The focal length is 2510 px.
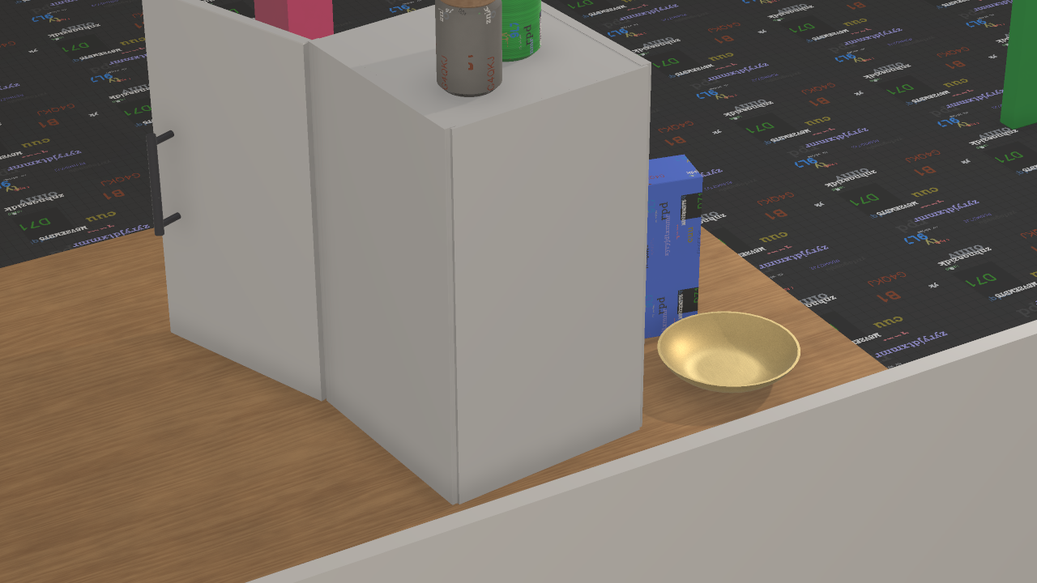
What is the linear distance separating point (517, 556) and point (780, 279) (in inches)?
96.37

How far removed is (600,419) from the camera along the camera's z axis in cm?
266.2

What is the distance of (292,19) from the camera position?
14.557 ft

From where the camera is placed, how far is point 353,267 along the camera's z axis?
260.7 cm

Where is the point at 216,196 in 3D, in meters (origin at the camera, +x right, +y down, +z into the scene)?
(-0.327, -0.103, 2.722)

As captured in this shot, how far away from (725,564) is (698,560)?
34 millimetres

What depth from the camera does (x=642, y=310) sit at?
262.9 cm

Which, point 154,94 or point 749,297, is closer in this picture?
point 154,94

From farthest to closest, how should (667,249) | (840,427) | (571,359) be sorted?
(667,249), (571,359), (840,427)

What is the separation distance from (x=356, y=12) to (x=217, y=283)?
2.90 metres

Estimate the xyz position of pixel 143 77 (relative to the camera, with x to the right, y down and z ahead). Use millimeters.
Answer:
(-796, -455, 5333)

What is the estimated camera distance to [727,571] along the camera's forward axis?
2350 mm

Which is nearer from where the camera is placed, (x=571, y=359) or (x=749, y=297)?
(x=571, y=359)

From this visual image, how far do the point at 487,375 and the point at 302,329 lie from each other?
11.02 inches

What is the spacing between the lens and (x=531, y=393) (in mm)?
2582

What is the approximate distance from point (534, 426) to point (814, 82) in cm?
282.4

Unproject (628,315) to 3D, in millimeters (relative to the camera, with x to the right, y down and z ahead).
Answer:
(115, 25, 2620)

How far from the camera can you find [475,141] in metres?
2.39

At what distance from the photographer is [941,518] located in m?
2.47

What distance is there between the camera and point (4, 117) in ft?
16.97

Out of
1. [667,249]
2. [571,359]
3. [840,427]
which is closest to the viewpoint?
[840,427]

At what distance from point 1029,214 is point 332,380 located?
94.15 inches

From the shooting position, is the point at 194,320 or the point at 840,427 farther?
the point at 194,320
